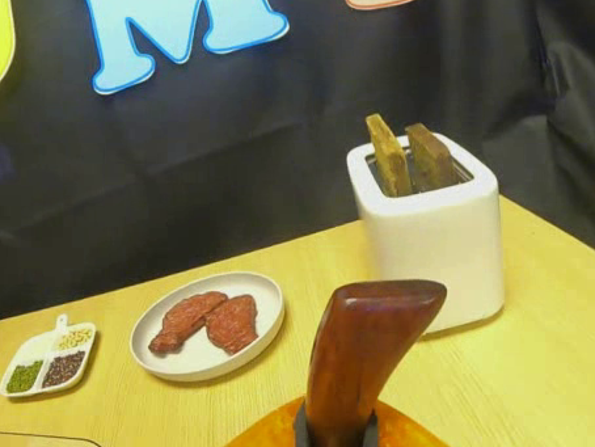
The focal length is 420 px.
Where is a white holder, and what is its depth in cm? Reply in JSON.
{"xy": [431, 231], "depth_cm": 33.0}
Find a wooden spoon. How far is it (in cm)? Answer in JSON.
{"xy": [379, 312], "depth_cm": 9.4}
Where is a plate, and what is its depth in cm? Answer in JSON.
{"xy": [198, 362], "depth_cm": 44.5}
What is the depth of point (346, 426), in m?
0.107
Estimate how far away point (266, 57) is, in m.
0.687
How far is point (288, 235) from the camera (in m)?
0.815
